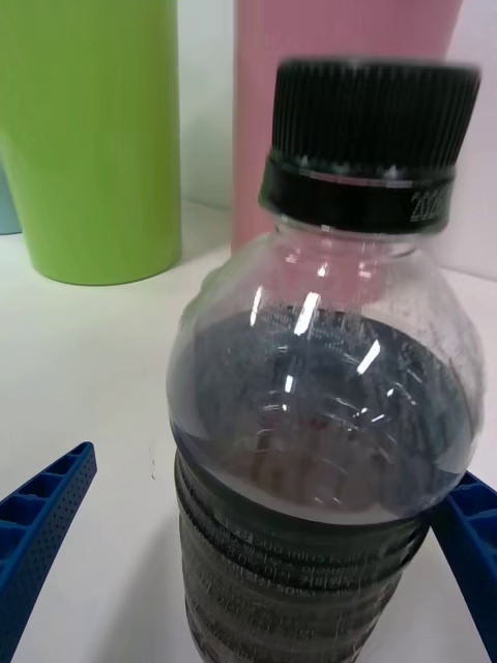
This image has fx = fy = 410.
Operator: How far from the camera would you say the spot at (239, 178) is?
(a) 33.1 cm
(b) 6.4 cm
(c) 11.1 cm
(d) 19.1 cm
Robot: (a)
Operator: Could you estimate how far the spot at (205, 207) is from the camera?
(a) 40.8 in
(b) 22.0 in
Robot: (b)
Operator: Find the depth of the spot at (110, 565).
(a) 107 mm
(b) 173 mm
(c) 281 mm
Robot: (b)
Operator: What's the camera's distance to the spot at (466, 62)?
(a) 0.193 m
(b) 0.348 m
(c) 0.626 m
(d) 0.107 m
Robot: (b)
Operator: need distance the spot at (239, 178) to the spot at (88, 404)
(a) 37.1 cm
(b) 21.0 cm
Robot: (b)
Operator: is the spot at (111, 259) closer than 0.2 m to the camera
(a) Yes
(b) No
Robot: (b)
